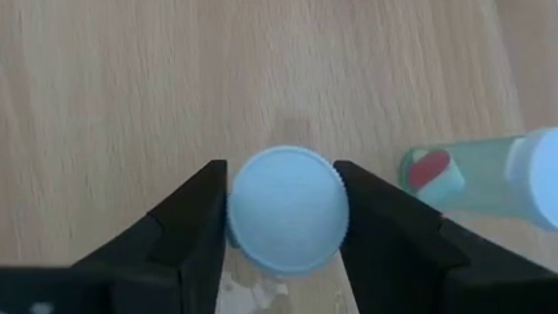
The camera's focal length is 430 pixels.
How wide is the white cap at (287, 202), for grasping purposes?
Maybe 2.4 cm.
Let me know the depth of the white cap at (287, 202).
It's 8.7 cm away.
